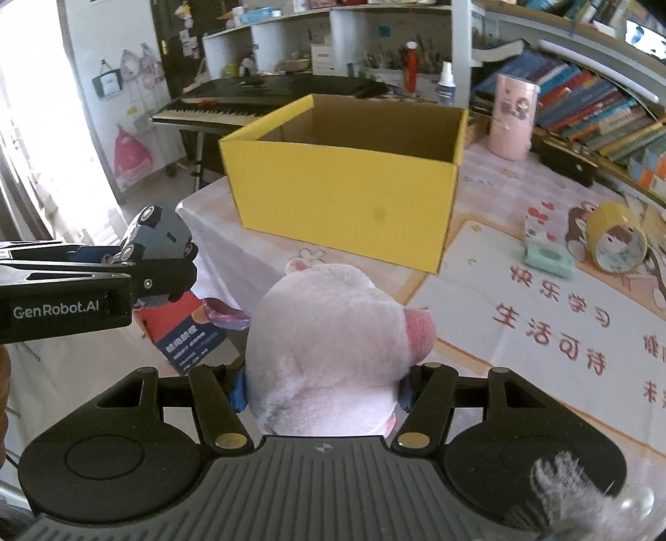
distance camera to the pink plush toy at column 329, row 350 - 0.094 m
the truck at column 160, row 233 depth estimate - 0.158 m
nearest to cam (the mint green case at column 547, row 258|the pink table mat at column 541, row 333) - the pink table mat
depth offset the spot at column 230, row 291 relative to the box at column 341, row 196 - 0.231 m
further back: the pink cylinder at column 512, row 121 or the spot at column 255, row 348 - the pink cylinder at column 512, row 121
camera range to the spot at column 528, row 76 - 0.483 m
